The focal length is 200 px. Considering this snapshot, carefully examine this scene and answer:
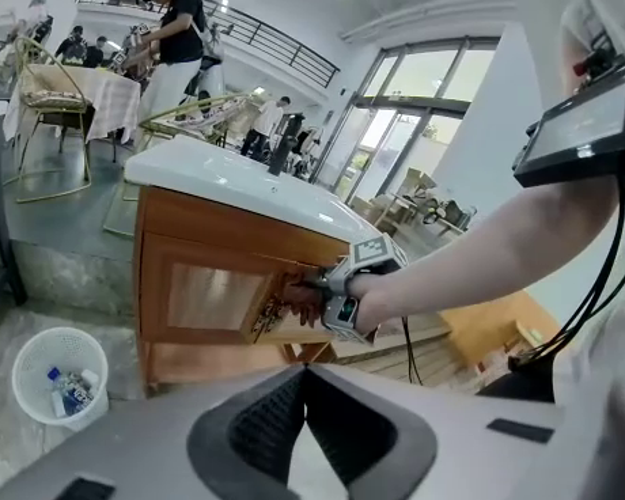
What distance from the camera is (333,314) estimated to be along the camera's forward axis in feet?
0.98

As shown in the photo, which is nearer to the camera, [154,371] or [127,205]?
[154,371]

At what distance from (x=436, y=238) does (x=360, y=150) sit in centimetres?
293.7

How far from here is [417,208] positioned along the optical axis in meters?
2.11

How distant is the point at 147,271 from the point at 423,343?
188.2 centimetres

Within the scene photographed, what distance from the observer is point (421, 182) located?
2.31 m

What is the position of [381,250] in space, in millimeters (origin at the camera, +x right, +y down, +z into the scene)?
(105, 0, 309)

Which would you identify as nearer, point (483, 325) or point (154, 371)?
point (154, 371)

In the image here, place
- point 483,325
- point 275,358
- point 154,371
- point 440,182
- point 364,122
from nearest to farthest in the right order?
point 154,371, point 275,358, point 483,325, point 440,182, point 364,122

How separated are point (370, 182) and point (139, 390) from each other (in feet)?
14.02

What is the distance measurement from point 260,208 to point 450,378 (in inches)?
76.85

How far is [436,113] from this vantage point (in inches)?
118.19

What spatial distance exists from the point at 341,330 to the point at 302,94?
21.098 feet

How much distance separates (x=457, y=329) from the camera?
193.9 cm

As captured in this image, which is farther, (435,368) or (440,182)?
(440,182)

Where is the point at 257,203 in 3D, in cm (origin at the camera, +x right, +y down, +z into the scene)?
(-8.4, -7.3, 30.9)

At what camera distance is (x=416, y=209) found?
217.1 cm

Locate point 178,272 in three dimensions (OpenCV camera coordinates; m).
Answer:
(-0.233, 0.037, 0.317)

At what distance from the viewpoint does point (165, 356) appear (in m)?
0.55

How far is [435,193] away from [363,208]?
95.3cm

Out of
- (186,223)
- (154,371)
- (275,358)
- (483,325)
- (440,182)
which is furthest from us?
(440,182)

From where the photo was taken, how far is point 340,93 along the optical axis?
472.7cm

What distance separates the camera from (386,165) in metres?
3.70
